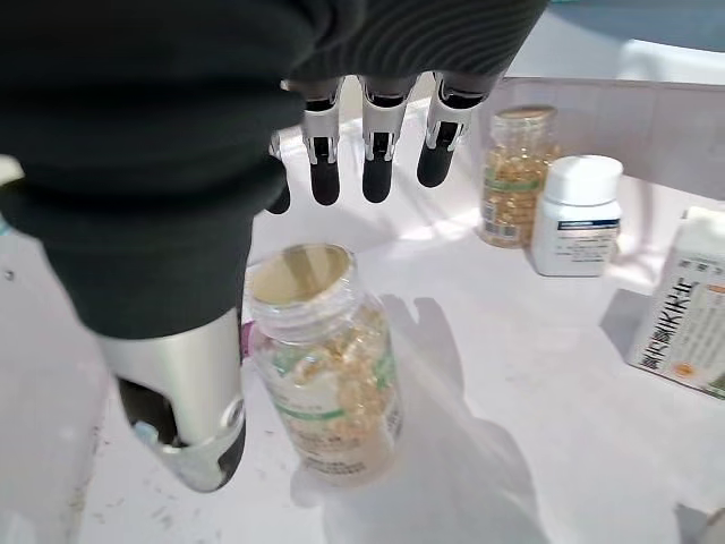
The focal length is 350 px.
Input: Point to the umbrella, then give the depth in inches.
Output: I can't find the umbrella in this picture.
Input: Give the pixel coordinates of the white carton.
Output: (684, 312)
